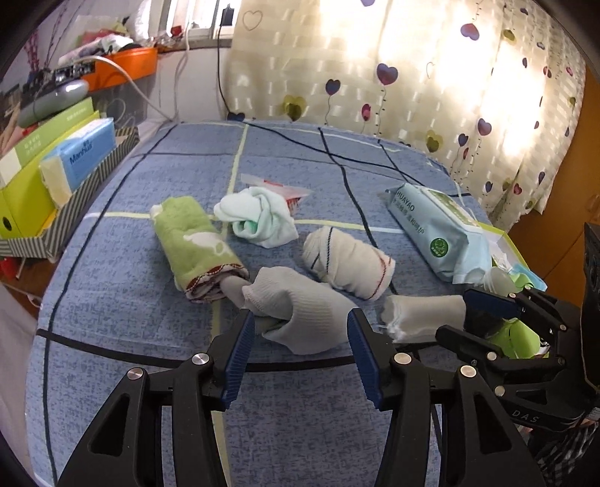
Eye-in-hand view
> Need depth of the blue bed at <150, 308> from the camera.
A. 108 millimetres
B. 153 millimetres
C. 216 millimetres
B.
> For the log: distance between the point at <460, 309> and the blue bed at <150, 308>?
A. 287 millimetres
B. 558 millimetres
A.
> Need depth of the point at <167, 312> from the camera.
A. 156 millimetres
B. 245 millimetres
A.
